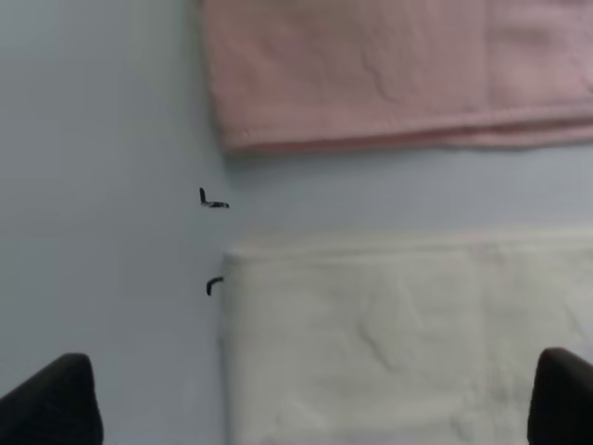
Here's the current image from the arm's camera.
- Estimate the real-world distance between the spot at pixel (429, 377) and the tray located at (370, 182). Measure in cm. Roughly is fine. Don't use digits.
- Tray not visible
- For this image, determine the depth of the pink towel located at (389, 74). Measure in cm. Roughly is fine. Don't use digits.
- Twenty-three centimetres
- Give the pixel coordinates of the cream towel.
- (408, 334)
